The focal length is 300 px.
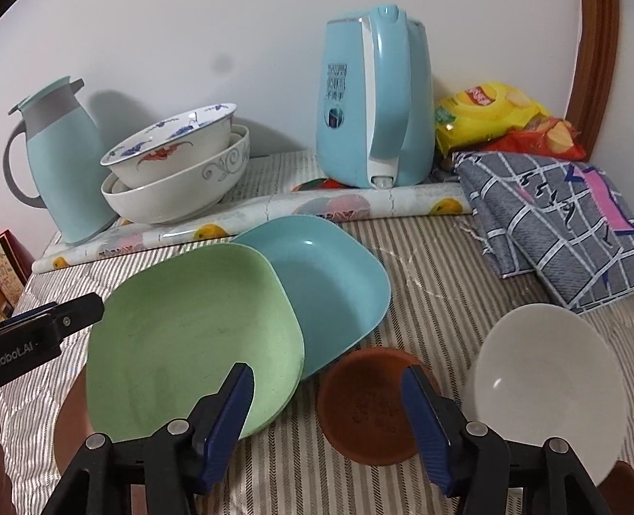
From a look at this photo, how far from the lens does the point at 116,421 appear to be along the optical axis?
0.126 metres

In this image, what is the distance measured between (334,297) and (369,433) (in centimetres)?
10.8

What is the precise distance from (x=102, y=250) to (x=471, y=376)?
0.385 metres

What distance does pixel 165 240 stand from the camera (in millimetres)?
294

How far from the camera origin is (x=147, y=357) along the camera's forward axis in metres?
0.176

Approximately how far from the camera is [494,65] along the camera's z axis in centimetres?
34.1

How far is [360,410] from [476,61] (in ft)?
1.622

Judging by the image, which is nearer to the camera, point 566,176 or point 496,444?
point 496,444

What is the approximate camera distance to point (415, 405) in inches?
3.53

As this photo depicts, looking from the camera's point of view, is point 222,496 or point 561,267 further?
point 561,267

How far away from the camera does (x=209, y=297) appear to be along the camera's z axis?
0.658 ft

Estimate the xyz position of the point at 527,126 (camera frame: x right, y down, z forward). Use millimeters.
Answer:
(270, -184, 292)

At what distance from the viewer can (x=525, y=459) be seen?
5.3 centimetres

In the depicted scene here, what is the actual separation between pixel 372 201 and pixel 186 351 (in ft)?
0.694

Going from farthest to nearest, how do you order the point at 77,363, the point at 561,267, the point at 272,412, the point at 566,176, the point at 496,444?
1. the point at 566,176
2. the point at 77,363
3. the point at 561,267
4. the point at 272,412
5. the point at 496,444

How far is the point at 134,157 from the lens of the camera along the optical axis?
0.793ft

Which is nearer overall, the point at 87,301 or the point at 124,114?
the point at 87,301

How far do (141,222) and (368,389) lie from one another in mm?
289

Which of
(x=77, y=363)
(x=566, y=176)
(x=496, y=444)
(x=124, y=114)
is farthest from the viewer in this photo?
(x=124, y=114)

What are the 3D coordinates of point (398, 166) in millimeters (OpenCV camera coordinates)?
(85, -98, 298)

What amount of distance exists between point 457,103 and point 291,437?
430mm

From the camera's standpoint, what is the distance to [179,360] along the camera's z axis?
17.9cm

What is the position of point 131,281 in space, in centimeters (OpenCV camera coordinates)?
(-13.8, 1.3, 19.0)
